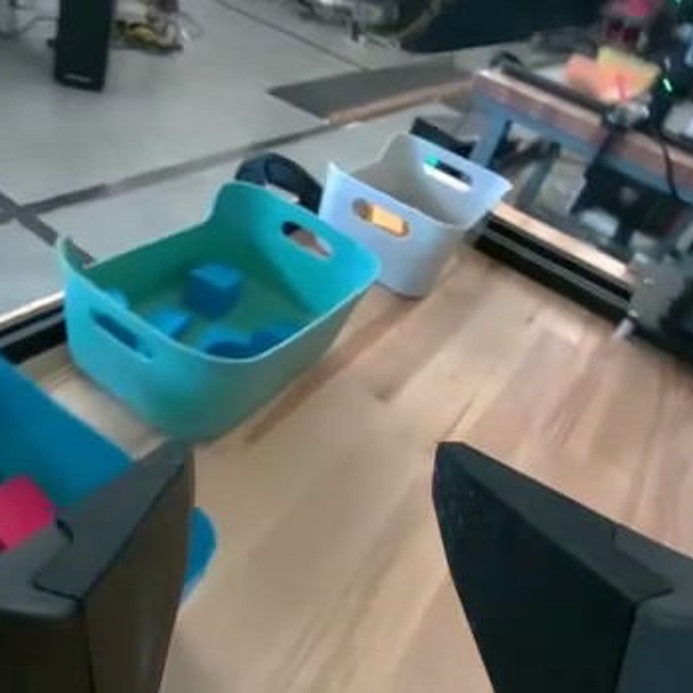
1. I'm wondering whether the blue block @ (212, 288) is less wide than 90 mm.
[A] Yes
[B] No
A
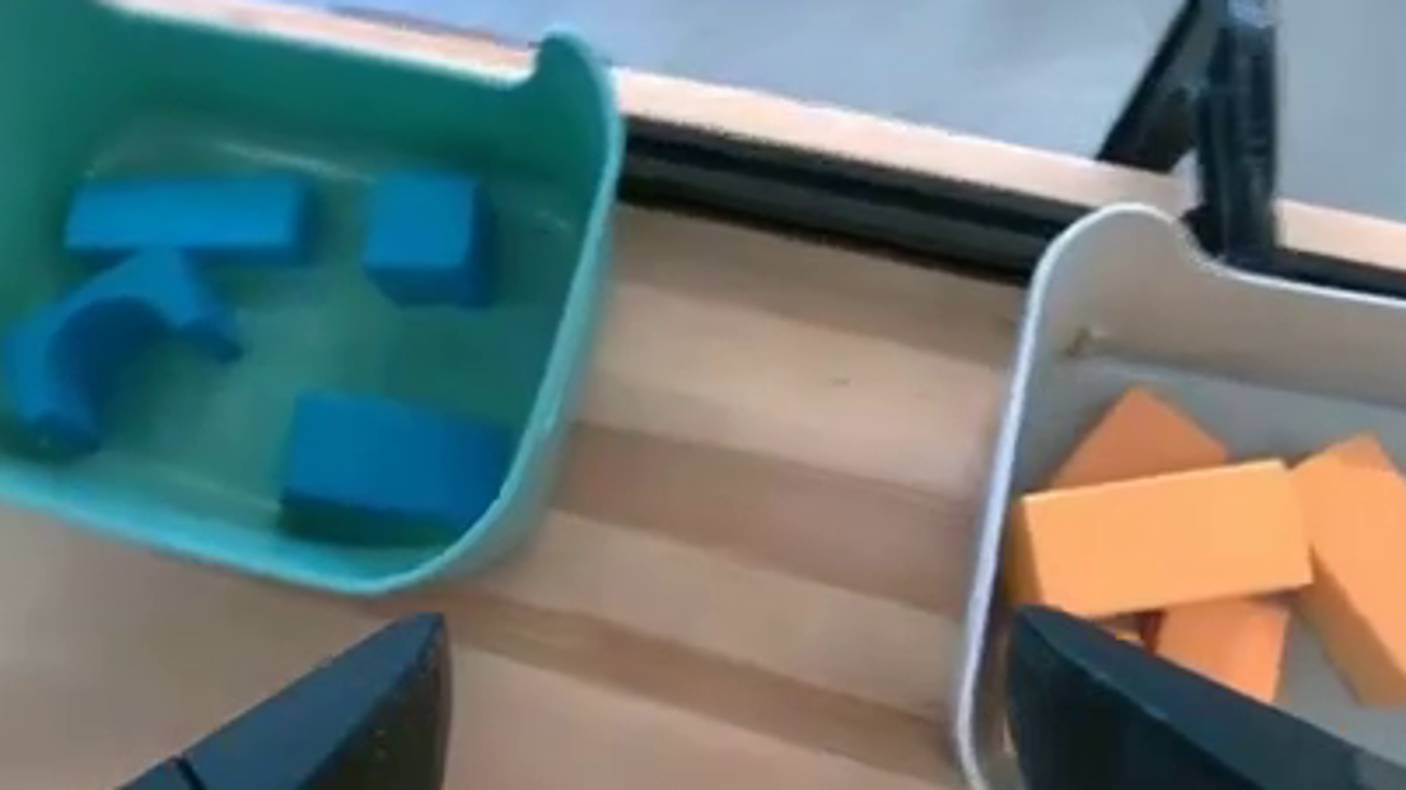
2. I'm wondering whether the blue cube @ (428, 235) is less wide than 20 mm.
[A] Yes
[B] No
B
